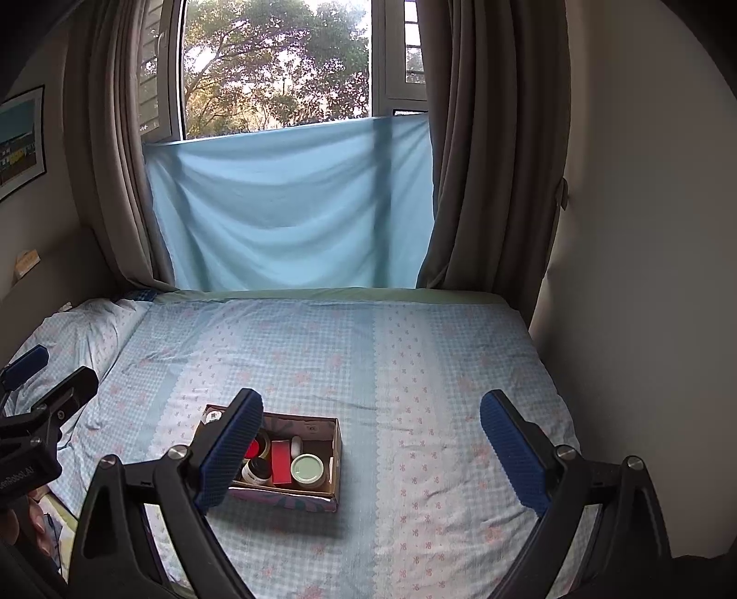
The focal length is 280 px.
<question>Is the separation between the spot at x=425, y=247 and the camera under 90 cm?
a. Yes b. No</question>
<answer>b. No</answer>
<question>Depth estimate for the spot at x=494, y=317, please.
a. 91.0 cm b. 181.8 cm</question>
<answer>a. 91.0 cm</answer>
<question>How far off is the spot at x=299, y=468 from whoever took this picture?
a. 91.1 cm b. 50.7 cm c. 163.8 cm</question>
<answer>b. 50.7 cm</answer>
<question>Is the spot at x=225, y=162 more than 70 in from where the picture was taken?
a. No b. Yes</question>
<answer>a. No</answer>
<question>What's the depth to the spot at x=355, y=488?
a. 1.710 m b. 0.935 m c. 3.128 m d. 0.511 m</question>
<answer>d. 0.511 m</answer>
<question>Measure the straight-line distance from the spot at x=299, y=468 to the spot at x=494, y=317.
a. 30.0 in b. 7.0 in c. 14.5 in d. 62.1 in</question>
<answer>a. 30.0 in</answer>
